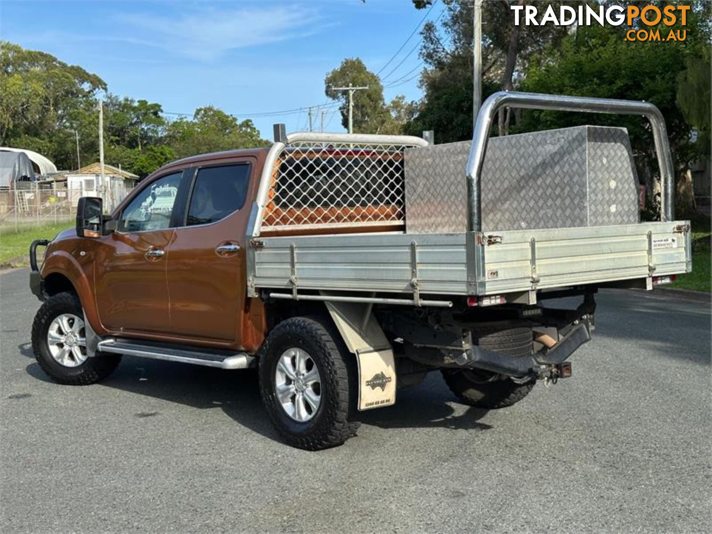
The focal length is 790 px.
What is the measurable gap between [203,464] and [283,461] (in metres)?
0.53

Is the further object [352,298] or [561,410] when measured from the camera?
[561,410]

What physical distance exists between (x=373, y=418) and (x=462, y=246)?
233cm

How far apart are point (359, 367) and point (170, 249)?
219 cm

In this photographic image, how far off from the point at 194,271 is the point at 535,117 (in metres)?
22.4

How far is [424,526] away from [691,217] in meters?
27.0

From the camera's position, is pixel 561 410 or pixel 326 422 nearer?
pixel 326 422

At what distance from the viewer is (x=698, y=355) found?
842 cm

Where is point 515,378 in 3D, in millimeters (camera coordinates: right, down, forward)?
(1095, 771, 5422)

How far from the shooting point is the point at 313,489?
471cm

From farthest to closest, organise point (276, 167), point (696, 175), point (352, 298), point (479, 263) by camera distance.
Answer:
point (696, 175) → point (276, 167) → point (352, 298) → point (479, 263)

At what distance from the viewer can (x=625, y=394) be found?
6.83 meters

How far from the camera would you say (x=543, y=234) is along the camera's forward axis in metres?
4.68

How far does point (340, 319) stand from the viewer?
17.6ft

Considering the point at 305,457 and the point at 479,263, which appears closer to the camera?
the point at 479,263

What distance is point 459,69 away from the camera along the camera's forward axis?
42938 mm

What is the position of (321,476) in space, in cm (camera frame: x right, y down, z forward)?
(-22, 131, 493)

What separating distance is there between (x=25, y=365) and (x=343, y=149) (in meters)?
4.44

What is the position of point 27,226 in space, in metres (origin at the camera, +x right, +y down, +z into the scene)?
(-14.83, -1.83, 35.53)

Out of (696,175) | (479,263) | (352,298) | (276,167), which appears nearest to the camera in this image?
(479,263)

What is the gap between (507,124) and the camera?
80.4ft

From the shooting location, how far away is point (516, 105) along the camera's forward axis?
4820 millimetres

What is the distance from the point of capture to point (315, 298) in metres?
5.36
